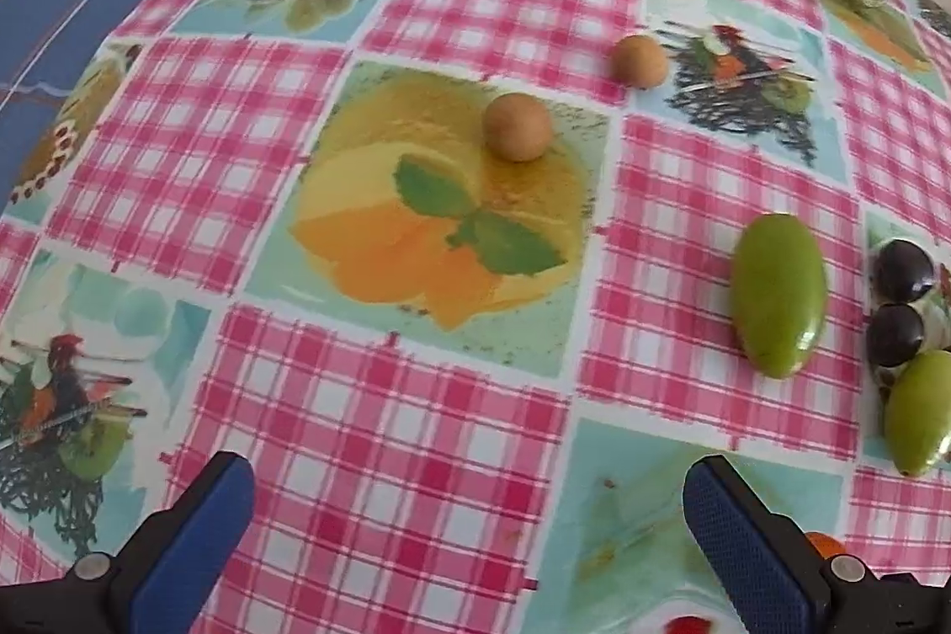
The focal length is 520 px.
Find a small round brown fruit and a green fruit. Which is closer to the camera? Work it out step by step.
Small round brown fruit: pixel (519, 130), depth ≈ 17.8 cm
Green fruit: pixel (776, 260), depth ≈ 14.9 cm
Comparison: 14.9 < 17.8
Closer: green fruit
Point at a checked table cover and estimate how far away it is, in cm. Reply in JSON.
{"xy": [262, 241], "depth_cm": 18.3}
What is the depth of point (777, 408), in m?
0.16
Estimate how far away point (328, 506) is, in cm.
15.1
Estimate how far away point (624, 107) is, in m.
0.20
